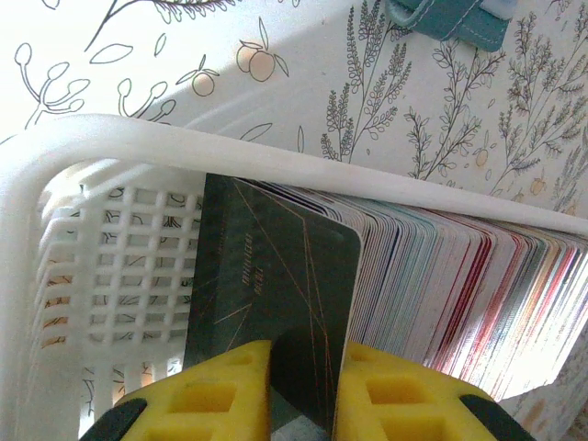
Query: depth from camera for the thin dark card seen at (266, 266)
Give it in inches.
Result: 4 in.
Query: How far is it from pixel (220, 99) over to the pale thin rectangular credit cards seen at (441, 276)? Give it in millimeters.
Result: 88 mm.
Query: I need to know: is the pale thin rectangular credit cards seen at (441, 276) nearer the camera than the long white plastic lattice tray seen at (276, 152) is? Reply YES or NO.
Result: NO.
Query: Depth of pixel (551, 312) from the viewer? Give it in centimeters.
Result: 16 cm.
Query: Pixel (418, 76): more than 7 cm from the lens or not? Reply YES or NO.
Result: YES.
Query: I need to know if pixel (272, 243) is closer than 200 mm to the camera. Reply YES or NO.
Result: YES.
